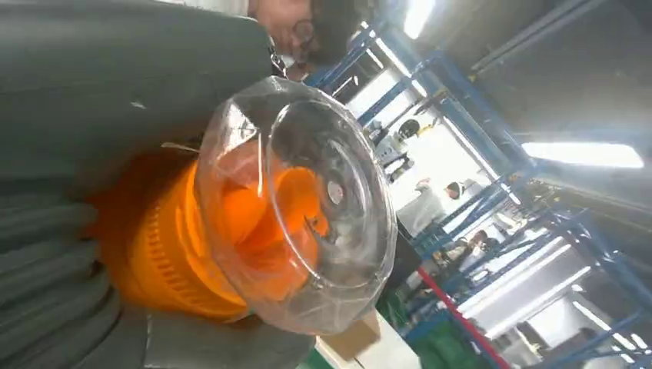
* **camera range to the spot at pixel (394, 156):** 3.22m.
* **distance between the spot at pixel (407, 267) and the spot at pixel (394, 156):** 1.51m.
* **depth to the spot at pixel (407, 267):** 1.94m.
